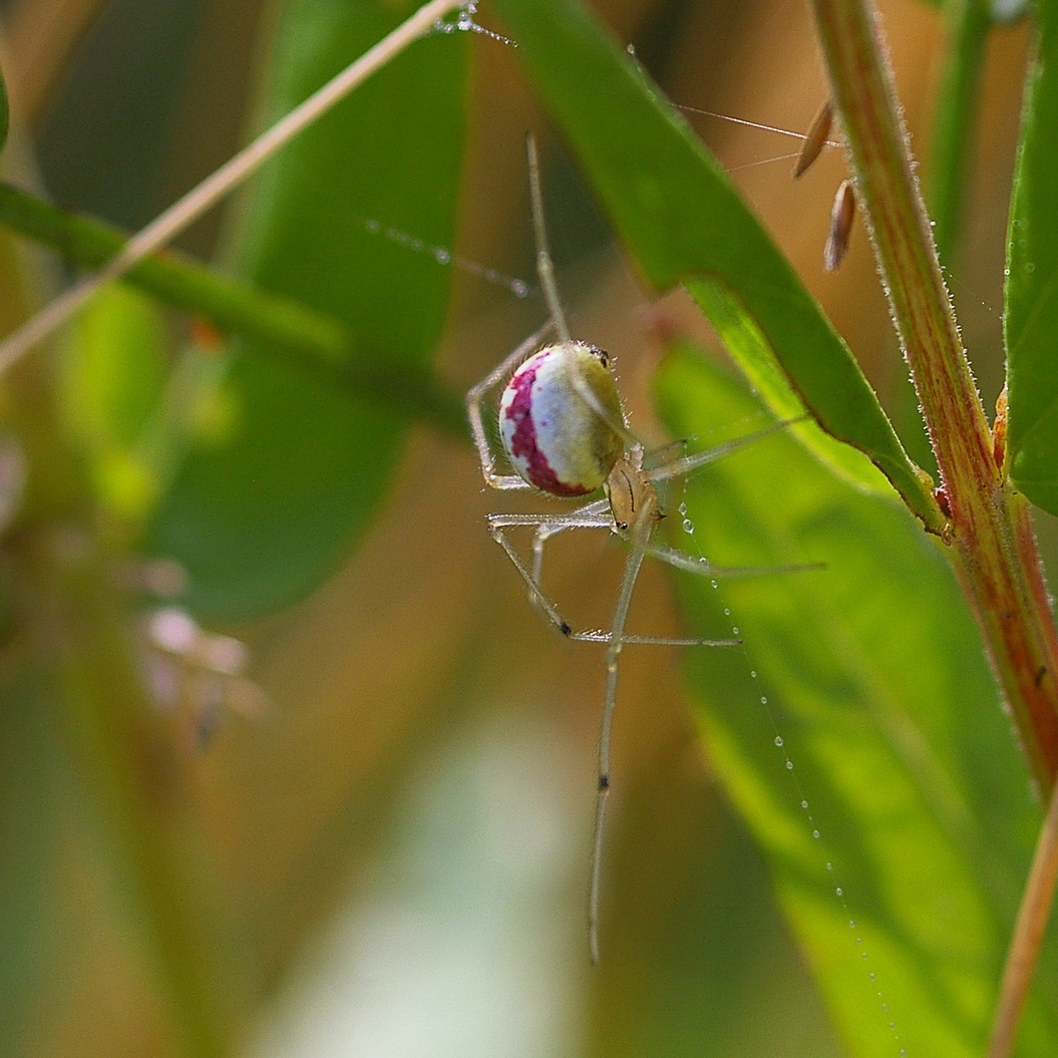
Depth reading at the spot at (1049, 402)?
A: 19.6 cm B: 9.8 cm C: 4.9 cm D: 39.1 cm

C: 4.9 cm

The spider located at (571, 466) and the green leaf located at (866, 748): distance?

1.3 cm

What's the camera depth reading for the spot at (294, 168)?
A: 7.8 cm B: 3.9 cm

A: 7.8 cm

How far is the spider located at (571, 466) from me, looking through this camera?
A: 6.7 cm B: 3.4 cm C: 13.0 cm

A: 6.7 cm

